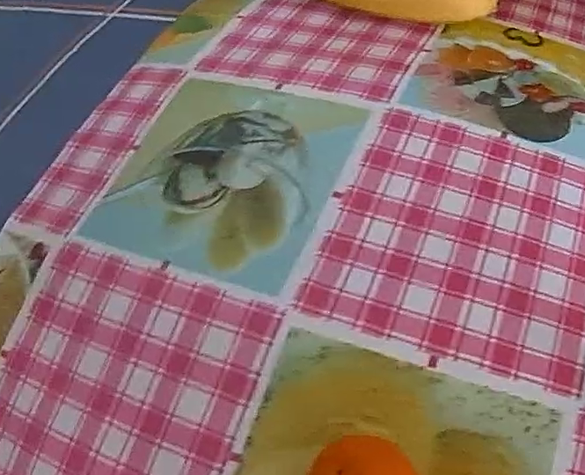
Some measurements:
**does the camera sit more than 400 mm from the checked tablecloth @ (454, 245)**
no

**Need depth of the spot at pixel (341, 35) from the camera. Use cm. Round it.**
The depth is 32 cm.

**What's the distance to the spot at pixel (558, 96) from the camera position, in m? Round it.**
I'd estimate 0.27 m.

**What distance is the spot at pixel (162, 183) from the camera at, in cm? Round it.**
27 cm or so.

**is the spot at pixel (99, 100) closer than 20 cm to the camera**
no

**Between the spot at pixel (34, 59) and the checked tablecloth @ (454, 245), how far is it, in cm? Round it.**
It's about 33 cm.

